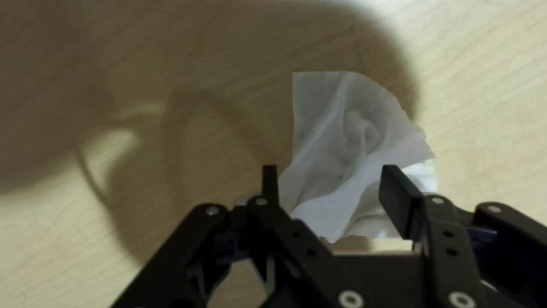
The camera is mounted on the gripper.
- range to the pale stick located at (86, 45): not in this picture
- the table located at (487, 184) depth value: 0.21 m
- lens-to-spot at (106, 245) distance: 0.25 m
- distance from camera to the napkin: 0.19 m
